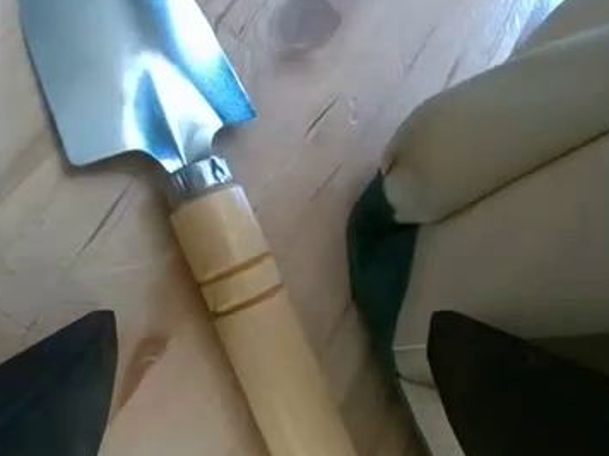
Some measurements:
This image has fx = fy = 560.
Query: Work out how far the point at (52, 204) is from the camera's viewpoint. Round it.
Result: 0.11 metres
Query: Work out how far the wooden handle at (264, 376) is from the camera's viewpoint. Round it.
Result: 0.11 metres
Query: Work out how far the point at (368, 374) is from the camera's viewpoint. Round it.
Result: 0.14 metres
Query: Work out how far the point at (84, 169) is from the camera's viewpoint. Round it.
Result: 0.11 metres
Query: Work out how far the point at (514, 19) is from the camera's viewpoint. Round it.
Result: 0.23 metres
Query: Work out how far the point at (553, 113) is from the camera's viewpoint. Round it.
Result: 0.10 metres
